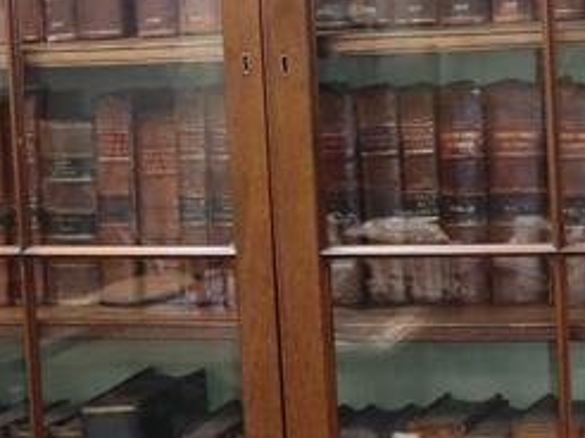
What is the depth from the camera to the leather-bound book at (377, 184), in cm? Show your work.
Edge pixels: (377, 88), (389, 306)
Real span across the view: about 24.9 cm
Span in the image = sqrt((389 - 377)^2 + (306 - 88)^2) = 218 px
Focal length: about 2310 px
Distance from the camera = focal length * real span / span in the image = 2310 * 24.9 / 218 = 263.8 cm
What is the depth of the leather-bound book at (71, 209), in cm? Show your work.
Edge pixels: (63, 116), (70, 303)
Real span across the view: about 22.4 cm
Span in the image = sqrt((70 - 63)^2 + (303 - 116)^2) = 187 px
Distance from the camera = focal length * real span / span in the image = 2310 * 22.4 / 187 = 276.7 cm
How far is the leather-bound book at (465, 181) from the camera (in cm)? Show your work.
Edge pixels: (459, 83), (468, 305)
Real span across the view: about 25.1 cm
Span in the image = sqrt((468 - 459)^2 + (305 - 83)^2) = 222 px
Distance from the camera = focal length * real span / span in the image = 2310 * 25.1 / 222 = 261.2 cm
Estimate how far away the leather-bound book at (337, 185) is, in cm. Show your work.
Edge pixels: (335, 90), (345, 306)
Real span across the view: about 24.7 cm
Span in the image = sqrt((345 - 335)^2 + (306 - 90)^2) = 216 px
Distance from the camera = focal length * real span / span in the image = 2310 * 24.7 / 216 = 264.2 cm
